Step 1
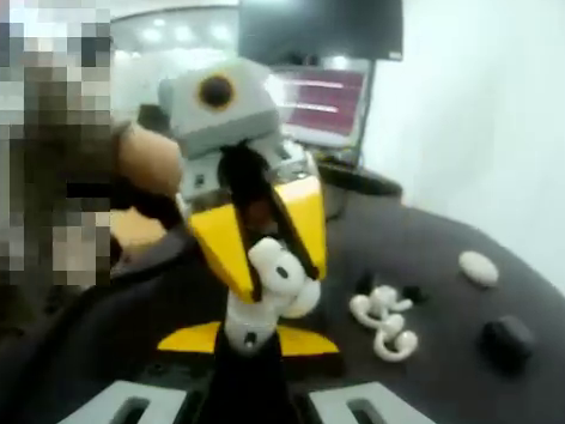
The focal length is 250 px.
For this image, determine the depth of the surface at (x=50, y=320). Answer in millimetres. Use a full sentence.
By my estimate, the surface at (x=50, y=320) is 78 mm from the camera.
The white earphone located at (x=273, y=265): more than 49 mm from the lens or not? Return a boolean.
true
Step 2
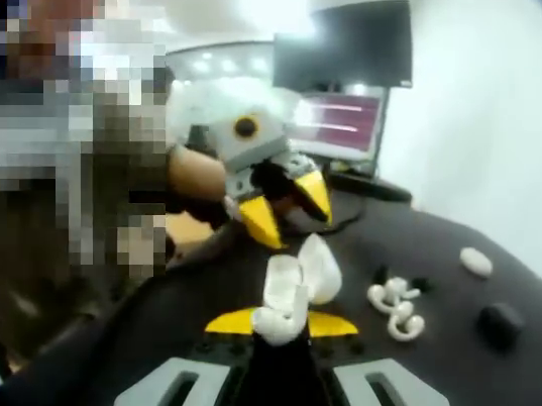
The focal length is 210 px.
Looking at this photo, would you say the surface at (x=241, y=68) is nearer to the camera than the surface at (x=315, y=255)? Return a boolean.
false
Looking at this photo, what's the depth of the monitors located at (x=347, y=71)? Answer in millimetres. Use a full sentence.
Relative to the camera, the monitors located at (x=347, y=71) sit at a depth of 617 mm.
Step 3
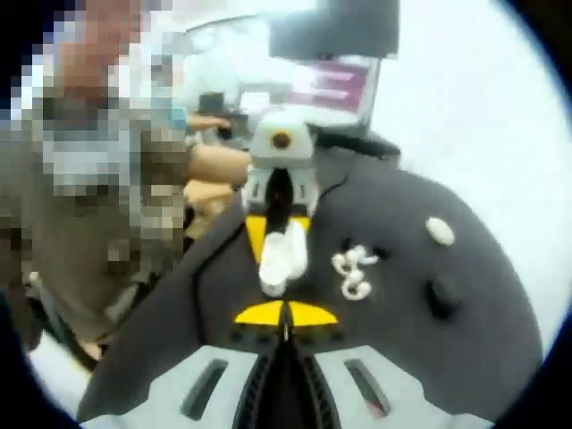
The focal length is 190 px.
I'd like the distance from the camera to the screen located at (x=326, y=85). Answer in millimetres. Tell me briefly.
The screen located at (x=326, y=85) sits 627 mm from the camera.
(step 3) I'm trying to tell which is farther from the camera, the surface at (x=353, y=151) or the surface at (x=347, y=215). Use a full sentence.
Of the two, the surface at (x=353, y=151) and the surface at (x=347, y=215), the farther is the surface at (x=353, y=151).
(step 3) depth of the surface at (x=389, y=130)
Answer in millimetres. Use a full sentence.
From where the picture was taken, the surface at (x=389, y=130) is about 1353 mm away.
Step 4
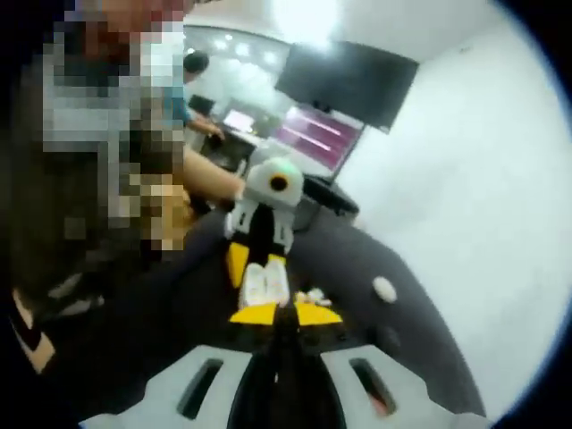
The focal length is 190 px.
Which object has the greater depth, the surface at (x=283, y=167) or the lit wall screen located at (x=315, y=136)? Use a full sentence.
Between the lit wall screen located at (x=315, y=136) and the surface at (x=283, y=167), the one that lies farther from the camera is the lit wall screen located at (x=315, y=136).
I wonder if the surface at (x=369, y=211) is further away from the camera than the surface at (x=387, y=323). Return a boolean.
true
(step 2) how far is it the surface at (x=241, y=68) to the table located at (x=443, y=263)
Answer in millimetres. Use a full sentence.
As the crow flies, the surface at (x=241, y=68) to the table located at (x=443, y=263) is 2847 mm.
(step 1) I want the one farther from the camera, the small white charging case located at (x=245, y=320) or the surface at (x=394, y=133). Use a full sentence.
From the camera's viewpoint, the farther of the small white charging case located at (x=245, y=320) and the surface at (x=394, y=133) is the surface at (x=394, y=133).
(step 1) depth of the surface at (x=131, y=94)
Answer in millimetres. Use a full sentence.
The camera sees the surface at (x=131, y=94) at a depth of 2269 mm.
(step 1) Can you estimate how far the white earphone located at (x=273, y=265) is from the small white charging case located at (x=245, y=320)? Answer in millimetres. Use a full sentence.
Taking depth into account, the small white charging case located at (x=245, y=320) and the white earphone located at (x=273, y=265) are 27 mm apart.
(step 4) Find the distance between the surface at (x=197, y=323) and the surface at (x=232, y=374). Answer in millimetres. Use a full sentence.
Going straight from the surface at (x=197, y=323) to the surface at (x=232, y=374) covers 113 mm.
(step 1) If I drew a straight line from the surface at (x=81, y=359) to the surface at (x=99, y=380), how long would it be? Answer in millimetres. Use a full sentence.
Measured in 3D, the distance from the surface at (x=81, y=359) to the surface at (x=99, y=380) is 14 mm.
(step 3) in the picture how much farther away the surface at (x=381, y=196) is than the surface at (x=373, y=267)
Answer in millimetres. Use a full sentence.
Depth-wise, the surface at (x=381, y=196) exceeds the surface at (x=373, y=267) by 165 mm.
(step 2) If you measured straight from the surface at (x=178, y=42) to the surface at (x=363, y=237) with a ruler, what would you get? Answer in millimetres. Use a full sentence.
Going straight from the surface at (x=178, y=42) to the surface at (x=363, y=237) covers 3522 mm.
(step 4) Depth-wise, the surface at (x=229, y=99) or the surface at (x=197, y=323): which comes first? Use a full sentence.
In the depth comparison of the surface at (x=229, y=99) and the surface at (x=197, y=323), the closer one is the surface at (x=197, y=323).
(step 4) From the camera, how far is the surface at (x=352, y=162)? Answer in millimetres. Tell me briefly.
The surface at (x=352, y=162) is at a depth of 2029 mm.
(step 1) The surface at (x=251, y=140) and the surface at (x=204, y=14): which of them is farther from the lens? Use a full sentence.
As for the surface at (x=251, y=140) and the surface at (x=204, y=14), the farther away is the surface at (x=204, y=14).
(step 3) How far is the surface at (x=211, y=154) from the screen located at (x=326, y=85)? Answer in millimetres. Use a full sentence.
The screen located at (x=326, y=85) lies at a distance from the surface at (x=211, y=154) of about 594 mm.
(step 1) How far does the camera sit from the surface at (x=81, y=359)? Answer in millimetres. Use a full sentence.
The range from the camera to the surface at (x=81, y=359) is 69 mm.
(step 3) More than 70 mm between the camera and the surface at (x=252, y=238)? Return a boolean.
true
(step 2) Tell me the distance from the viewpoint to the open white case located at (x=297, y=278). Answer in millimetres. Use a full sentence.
The depth of the open white case located at (x=297, y=278) is 115 mm.
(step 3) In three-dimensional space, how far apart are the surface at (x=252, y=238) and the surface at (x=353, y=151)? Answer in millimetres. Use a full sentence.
The real-world distance between the surface at (x=252, y=238) and the surface at (x=353, y=151) is approximately 1194 mm.
